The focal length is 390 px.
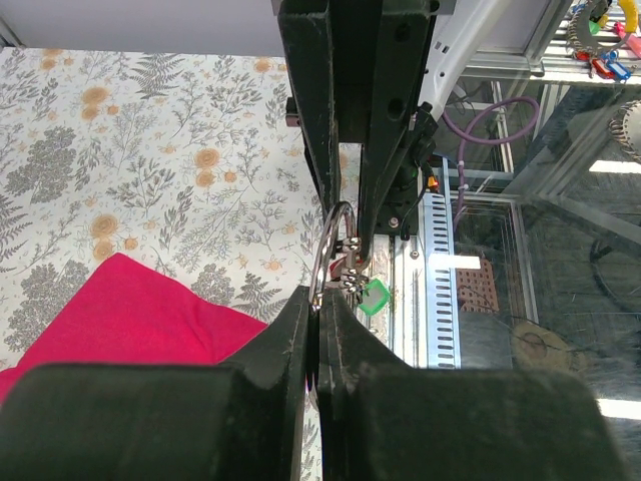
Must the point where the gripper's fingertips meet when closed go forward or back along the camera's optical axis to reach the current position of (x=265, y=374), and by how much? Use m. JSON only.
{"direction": "back", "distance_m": 0.081}

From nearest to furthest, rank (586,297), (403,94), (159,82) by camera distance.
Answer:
1. (403,94)
2. (586,297)
3. (159,82)

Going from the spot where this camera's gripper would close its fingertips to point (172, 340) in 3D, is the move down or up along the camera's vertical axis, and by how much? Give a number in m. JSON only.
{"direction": "down", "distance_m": 0.095}

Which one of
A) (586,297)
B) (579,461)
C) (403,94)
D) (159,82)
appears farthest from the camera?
(159,82)

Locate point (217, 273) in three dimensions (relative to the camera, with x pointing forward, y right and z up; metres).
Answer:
(0.526, -0.142, -0.037)

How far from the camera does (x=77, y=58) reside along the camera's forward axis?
0.728 metres

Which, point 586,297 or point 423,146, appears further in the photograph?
point 586,297

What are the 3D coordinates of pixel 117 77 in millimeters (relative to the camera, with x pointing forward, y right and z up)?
(702, -374, 306)

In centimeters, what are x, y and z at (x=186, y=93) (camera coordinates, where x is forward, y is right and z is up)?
(68.1, -23.9, 26.7)

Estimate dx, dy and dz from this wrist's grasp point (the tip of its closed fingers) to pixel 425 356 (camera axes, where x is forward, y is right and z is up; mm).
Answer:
(324, 128, -116)

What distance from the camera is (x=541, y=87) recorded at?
0.688m

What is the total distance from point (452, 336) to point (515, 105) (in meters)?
0.436

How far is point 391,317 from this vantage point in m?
0.496

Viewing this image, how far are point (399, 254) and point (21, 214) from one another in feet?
1.830

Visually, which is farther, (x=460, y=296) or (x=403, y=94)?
(x=460, y=296)

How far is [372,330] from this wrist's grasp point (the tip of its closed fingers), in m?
0.357

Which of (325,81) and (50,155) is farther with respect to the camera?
(50,155)

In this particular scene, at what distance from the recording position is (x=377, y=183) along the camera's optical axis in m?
0.194

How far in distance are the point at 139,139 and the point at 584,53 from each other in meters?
0.802

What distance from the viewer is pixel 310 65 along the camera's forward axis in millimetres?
168

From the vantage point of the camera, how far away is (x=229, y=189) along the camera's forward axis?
1.925ft

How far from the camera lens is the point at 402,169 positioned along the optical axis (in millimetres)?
537

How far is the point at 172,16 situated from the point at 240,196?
40.4 cm

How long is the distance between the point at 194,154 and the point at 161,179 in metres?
0.065

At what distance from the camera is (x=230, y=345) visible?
46.1cm

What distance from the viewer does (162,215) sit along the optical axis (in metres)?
0.568

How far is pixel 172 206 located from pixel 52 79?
389mm
